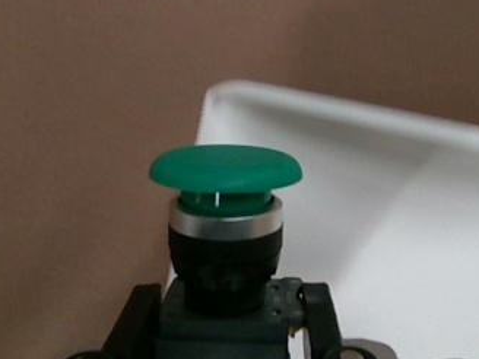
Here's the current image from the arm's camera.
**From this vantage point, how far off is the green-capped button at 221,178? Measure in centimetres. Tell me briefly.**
The estimated depth of the green-capped button at 221,178 from the camera is 13.2 cm.

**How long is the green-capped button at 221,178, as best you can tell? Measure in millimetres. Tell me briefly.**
The overall length of the green-capped button at 221,178 works out to 34 mm.

